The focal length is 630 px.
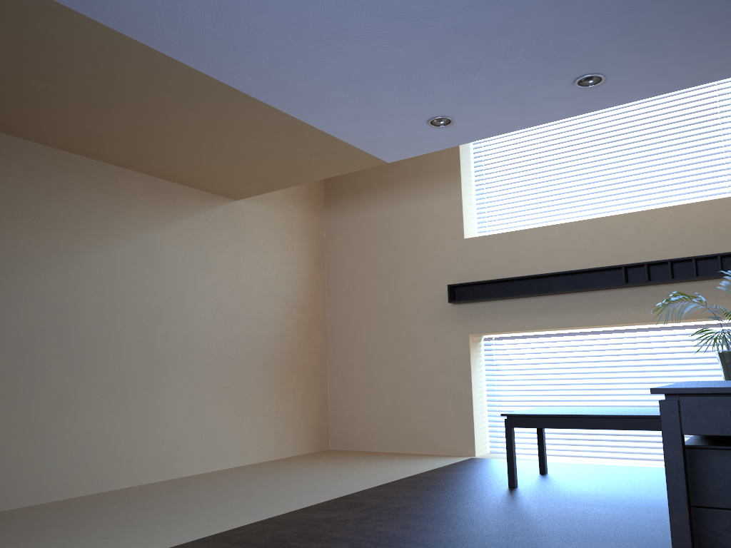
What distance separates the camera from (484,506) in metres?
4.55

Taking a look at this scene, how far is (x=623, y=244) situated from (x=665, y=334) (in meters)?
1.03

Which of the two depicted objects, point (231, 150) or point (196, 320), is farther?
point (196, 320)

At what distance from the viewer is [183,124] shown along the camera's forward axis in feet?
16.9

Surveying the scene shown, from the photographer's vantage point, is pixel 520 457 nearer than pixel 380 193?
Yes

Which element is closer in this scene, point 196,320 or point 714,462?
point 714,462

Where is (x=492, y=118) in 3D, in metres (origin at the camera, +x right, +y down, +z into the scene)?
(1.05, -1.42, 5.22)

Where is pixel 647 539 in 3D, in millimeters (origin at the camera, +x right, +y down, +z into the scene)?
(1577, 1395, 3543)

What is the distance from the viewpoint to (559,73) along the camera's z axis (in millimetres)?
4461

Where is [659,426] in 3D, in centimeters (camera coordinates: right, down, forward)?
(217, 100, 467)

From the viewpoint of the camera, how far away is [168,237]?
21.4 ft

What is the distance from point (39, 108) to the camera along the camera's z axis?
4.75 meters

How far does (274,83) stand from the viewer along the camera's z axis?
176 inches

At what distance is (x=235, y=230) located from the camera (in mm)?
7332

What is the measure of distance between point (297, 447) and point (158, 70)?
197 inches

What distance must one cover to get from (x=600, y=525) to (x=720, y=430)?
7.05 feet

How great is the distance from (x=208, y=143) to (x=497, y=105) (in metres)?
2.50

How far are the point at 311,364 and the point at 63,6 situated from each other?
18.0 ft

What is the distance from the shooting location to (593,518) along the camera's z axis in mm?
4086

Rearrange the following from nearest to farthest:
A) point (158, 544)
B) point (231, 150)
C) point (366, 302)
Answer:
point (158, 544), point (231, 150), point (366, 302)

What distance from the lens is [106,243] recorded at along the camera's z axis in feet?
19.4

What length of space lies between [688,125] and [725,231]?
130cm

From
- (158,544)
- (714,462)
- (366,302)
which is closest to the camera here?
(714,462)
